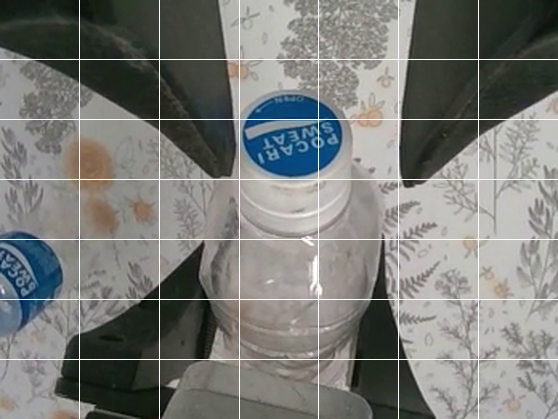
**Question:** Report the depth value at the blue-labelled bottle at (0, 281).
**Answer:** Approx. 40.2 centimeters.

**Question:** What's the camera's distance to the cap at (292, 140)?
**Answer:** Approx. 15.4 centimeters.

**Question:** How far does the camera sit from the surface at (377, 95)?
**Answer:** Approx. 42.1 centimeters.

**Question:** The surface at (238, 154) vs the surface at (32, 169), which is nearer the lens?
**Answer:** The surface at (238, 154).

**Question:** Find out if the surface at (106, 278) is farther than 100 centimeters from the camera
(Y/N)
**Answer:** N.

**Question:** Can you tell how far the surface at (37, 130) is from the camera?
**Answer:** Approx. 50.0 centimeters.

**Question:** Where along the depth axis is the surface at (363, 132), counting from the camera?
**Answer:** Approx. 43.2 centimeters.

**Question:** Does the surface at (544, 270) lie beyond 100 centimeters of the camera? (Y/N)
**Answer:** N.

